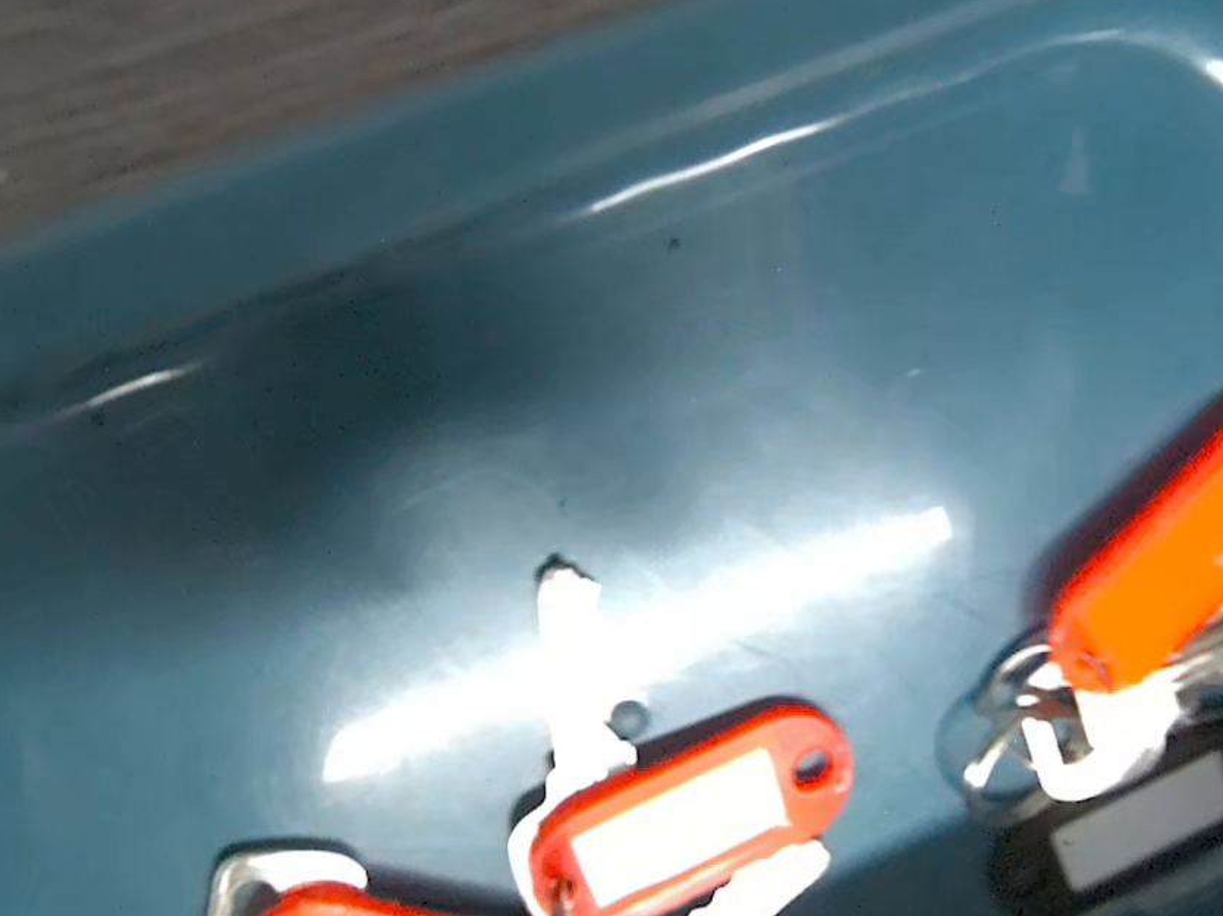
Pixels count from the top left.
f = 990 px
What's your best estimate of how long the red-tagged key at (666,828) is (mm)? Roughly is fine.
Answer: approx. 46 millimetres
